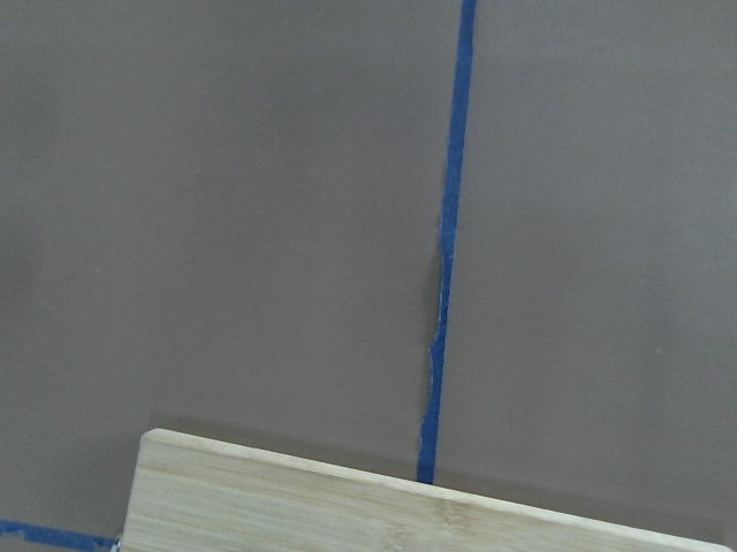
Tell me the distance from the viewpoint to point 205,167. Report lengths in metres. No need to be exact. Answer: It's about 0.34 metres away.
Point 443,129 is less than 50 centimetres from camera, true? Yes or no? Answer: yes
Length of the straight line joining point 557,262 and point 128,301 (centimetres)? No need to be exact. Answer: That's roughly 27 centimetres.
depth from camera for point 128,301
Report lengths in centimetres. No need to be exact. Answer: Roughly 34 centimetres.
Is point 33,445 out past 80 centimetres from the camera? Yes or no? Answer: no
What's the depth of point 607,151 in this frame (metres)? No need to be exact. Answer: Point 607,151 sits about 0.31 metres away.
